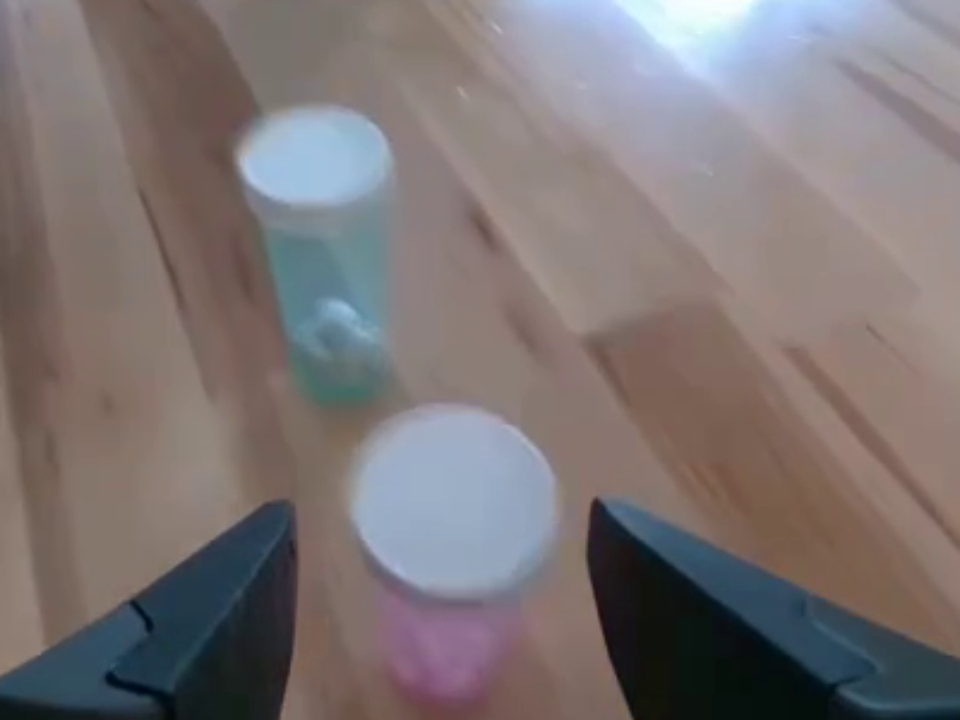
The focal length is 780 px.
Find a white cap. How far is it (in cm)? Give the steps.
Pixel: (454, 490)
Endpoints: (351, 502), (558, 502)
Span in pixels = 558 - 351 = 207 px
True span ~ 2.6 cm
Distance = focal length * true span / span in pixels = 780 * 2.6 / 207 = 9.8 cm
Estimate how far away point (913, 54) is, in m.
0.259
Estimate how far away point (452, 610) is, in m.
0.099
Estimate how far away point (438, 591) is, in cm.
9.4
